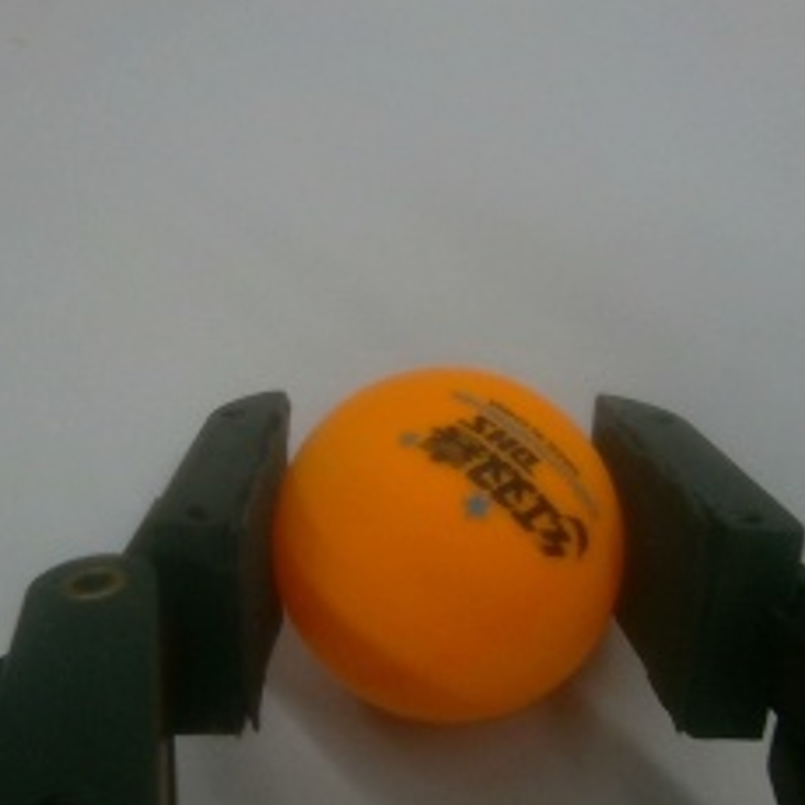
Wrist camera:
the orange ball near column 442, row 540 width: 0.034 m.
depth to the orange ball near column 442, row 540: 0.068 m.
